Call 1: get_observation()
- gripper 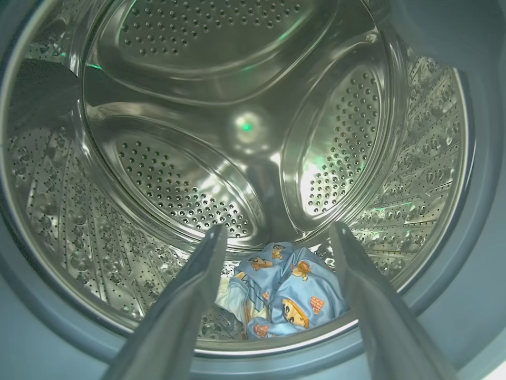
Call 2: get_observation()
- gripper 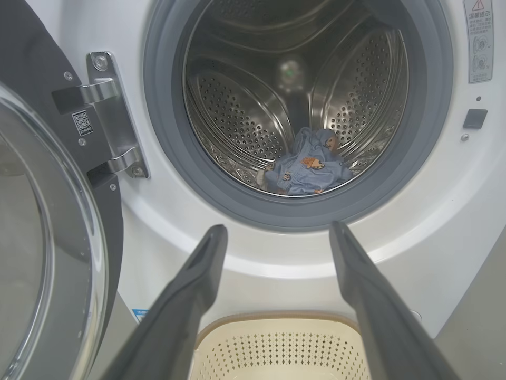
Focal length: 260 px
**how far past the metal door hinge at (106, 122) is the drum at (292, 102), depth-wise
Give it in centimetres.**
31.1 cm

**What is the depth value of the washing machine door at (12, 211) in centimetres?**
21.5 cm

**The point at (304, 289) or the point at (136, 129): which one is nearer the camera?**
the point at (136, 129)

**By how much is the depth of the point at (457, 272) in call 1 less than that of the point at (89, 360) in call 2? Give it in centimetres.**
3.0 cm

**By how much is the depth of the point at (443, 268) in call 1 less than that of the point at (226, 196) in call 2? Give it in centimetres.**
16.9 cm

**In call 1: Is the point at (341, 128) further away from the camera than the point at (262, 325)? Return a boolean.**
true

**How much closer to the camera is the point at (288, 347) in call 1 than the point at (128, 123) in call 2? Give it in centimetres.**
4.4 cm

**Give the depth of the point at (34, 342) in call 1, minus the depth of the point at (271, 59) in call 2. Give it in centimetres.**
-39.1 cm

